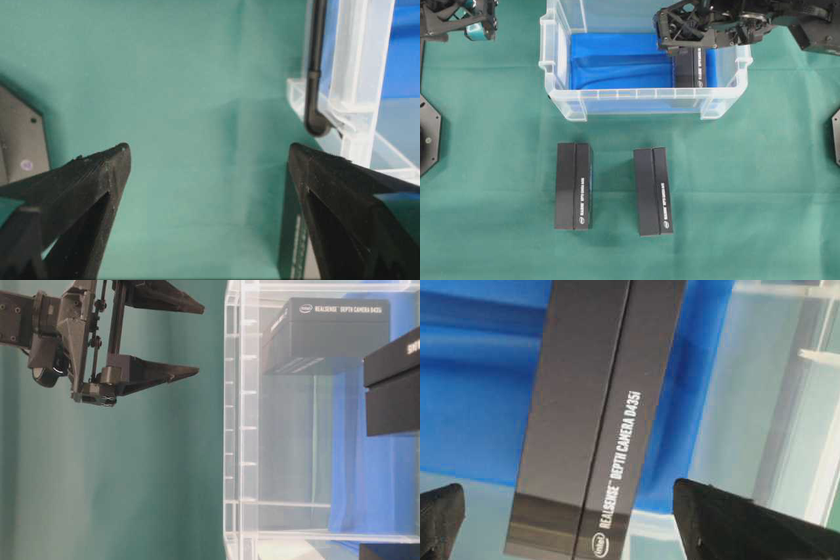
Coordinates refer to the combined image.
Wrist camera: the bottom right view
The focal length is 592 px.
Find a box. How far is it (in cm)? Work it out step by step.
Position in the image: (599, 401)
Edges: (535, 386), (655, 412)
Size in pixels = √((655 − 535)² + (412 − 386)²) = 123 px
True size ≈ 5.1 cm
Depth = focal length × true size ÷ size in pixels = 592 × 5.1 ÷ 123 = 24.5 cm
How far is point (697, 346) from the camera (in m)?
0.32
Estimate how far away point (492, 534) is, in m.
0.34
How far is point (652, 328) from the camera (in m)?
0.23
